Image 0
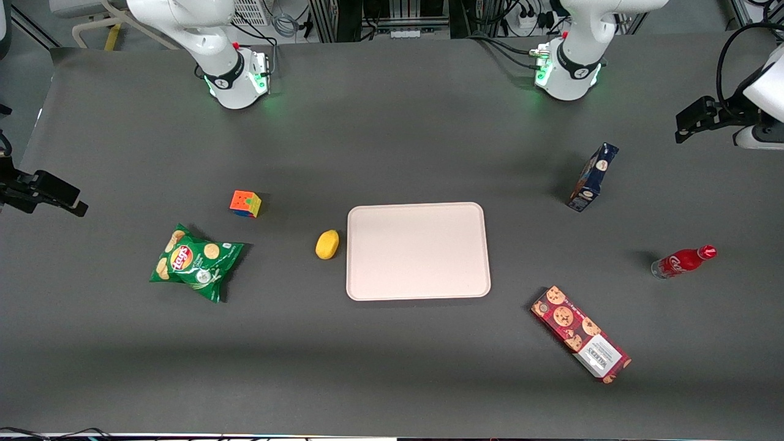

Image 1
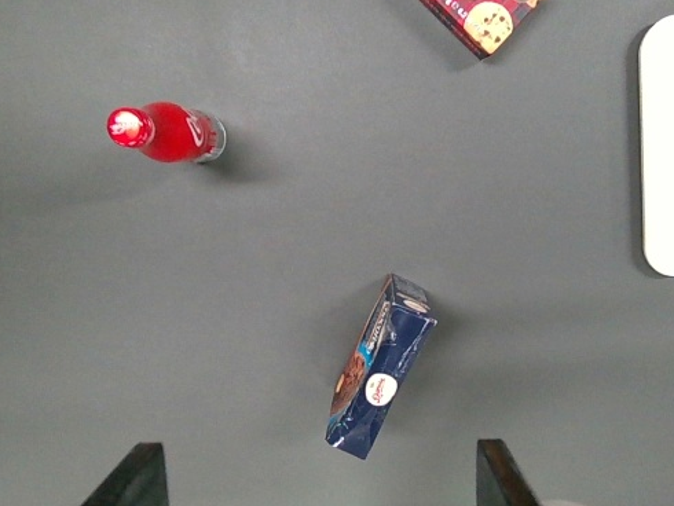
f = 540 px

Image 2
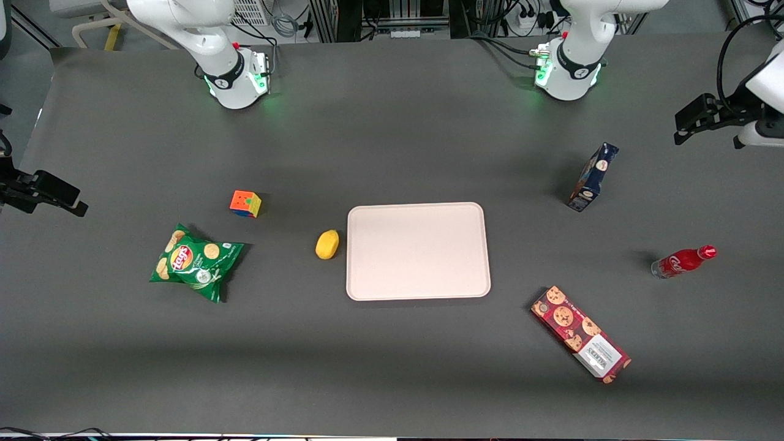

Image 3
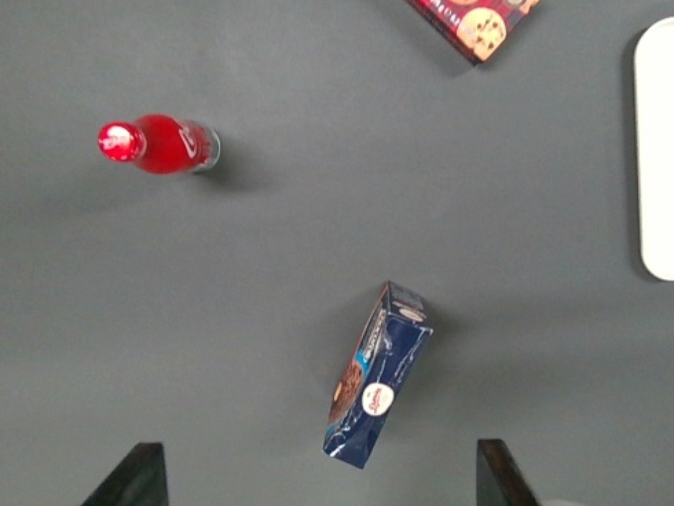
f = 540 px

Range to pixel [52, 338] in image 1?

0.595 m

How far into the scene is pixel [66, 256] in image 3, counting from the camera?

0.603 m

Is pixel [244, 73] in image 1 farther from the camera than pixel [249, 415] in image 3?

no

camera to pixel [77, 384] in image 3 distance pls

0.634 m

